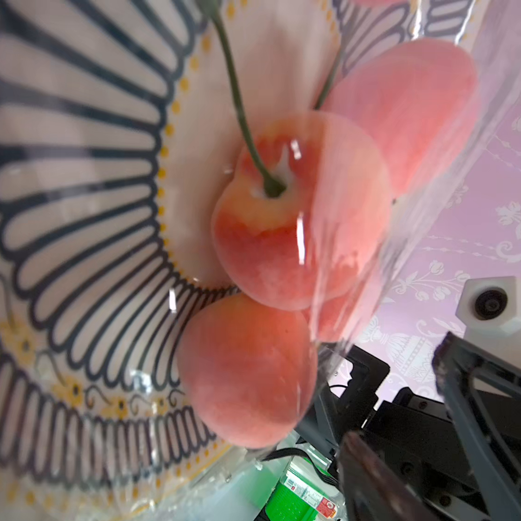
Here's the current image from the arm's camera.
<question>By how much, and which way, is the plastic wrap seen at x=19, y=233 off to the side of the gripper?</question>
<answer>3.5 centimeters left</answer>
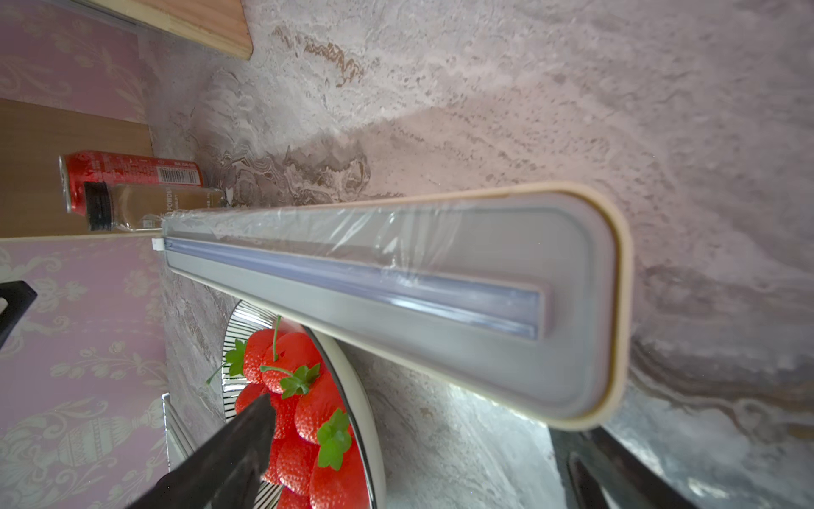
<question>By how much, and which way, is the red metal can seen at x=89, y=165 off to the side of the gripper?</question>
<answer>31.3 centimeters left</answer>
